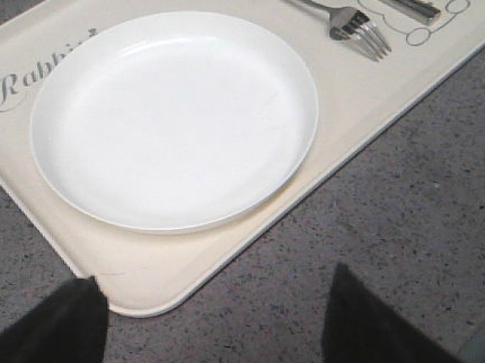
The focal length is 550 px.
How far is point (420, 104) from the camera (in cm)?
36.6
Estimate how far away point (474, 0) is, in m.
0.42
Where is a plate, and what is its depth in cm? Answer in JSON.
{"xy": [177, 117], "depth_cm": 37.0}
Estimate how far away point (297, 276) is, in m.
0.30
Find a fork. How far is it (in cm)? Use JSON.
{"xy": [347, 24], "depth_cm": 40.4}
